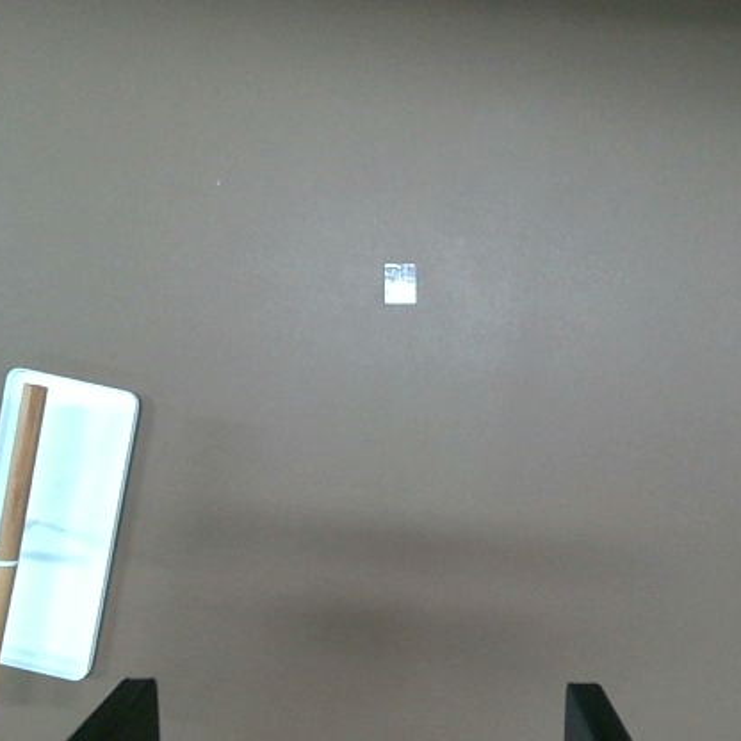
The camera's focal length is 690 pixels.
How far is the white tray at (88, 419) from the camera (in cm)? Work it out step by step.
Physical span ~ 23.7 cm
Opposite edges: (24, 668), (75, 380)
Span in pixels = sqrt((75 - 24)**2 + (668 - 380)**2) = 292 px
Depth = focal length * physical span / span in pixels = 690 * 23.7 / 292 = 56.0 cm
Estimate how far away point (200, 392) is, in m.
0.545
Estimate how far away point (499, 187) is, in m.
0.529
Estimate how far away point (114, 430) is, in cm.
54.3
